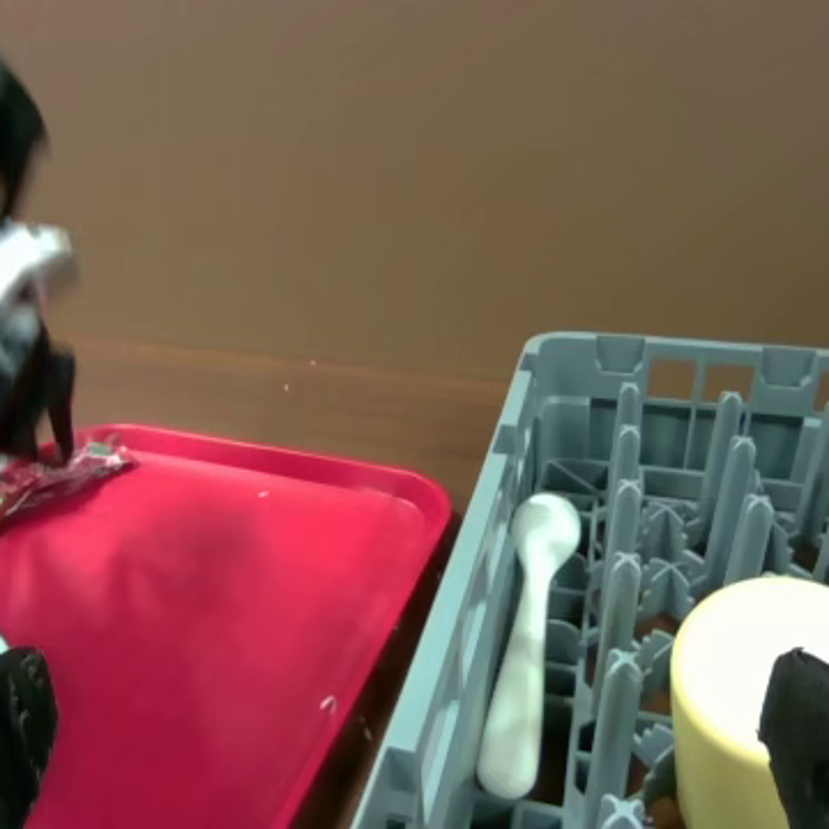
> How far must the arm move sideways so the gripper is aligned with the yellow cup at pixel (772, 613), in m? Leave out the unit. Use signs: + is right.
+0.100
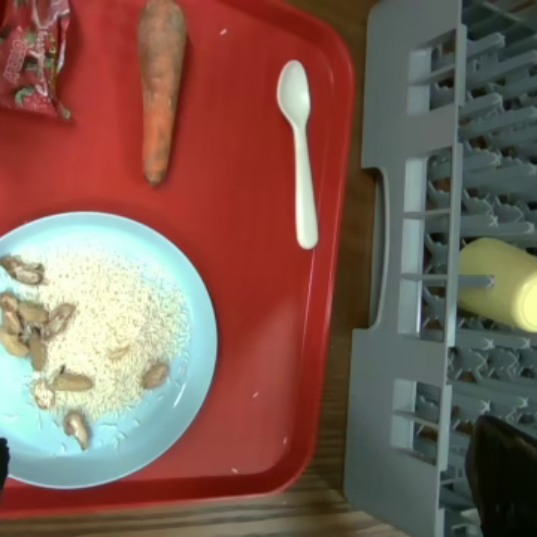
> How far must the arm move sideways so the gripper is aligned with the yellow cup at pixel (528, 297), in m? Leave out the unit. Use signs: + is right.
+0.240
